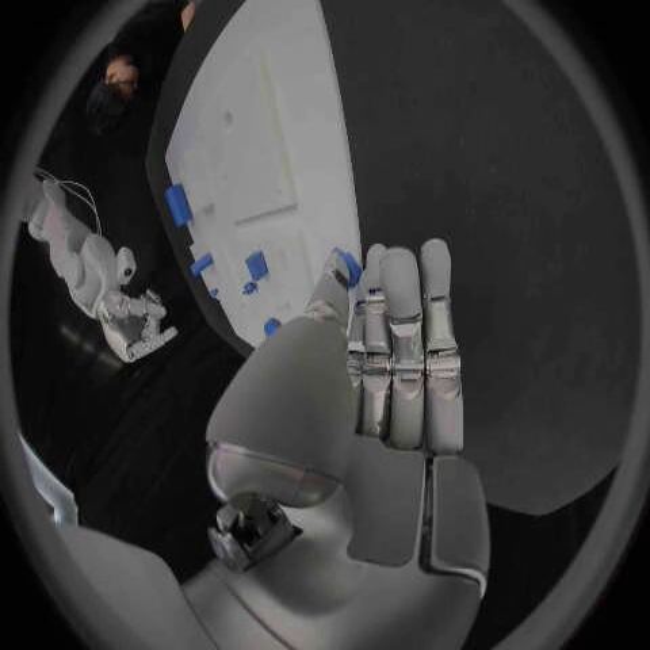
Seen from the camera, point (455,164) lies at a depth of 7.4 cm.
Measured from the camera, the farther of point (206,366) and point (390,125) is point (206,366).
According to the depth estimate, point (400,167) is 9.4 cm from the camera.
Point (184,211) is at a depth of 24.1 cm.
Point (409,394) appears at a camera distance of 8.1 cm.
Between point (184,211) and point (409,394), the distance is 38.0 cm.
